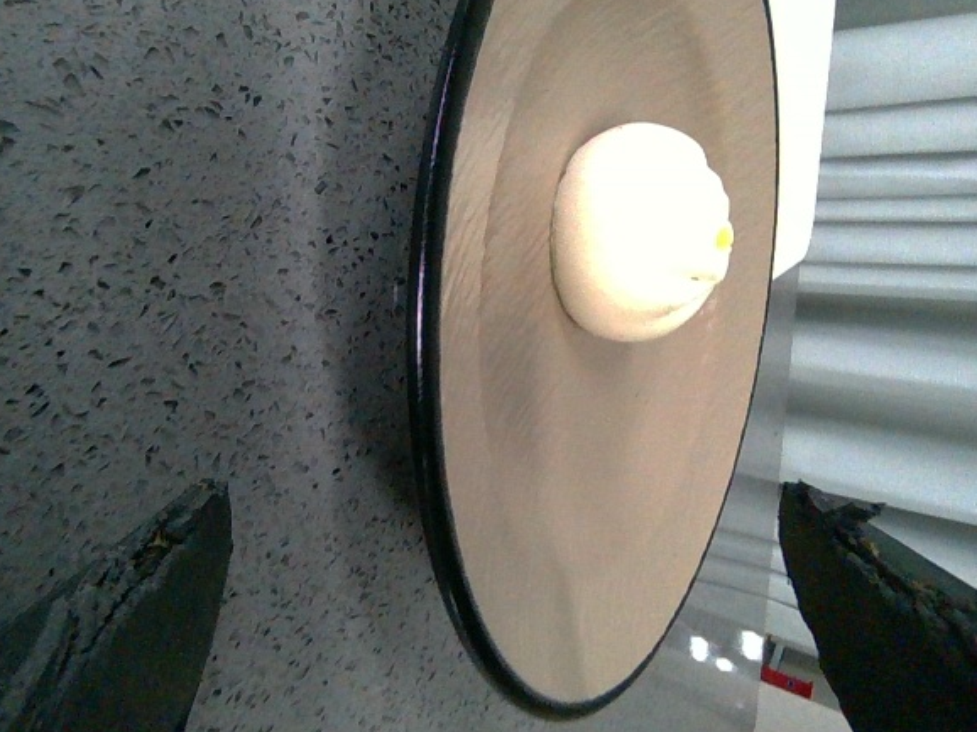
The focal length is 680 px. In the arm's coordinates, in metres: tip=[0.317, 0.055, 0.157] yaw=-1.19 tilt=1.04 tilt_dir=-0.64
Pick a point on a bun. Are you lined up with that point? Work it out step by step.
Bun: at (639, 230)
Where the gripper would land, going straight down: (441, 493)
Offset right in the picture: about 0.074 m
Offset up in the picture: about 0.049 m
Picture right, in the arm's axes = (cos(yaw), sin(yaw)) = (cos(-1.19), sin(-1.19)) = (0.372, -0.928)
Picture up, in the arm's axes = (-sin(yaw), cos(yaw)) = (0.928, 0.372)
Move = offset right * picture right + offset up * picture up = 0.074 * (0.372, -0.928) + 0.049 * (0.928, 0.372) = (0.073, -0.050) m
Goal = tip + move = (0.317, 0.055) + (0.073, -0.050) = (0.390, 0.005) m
Length of the move = sqrt(0.073^2 + (-0.050)^2) = 0.088 m
Lined up (within 0.02 m)? 0.088 >= 0.02, so no
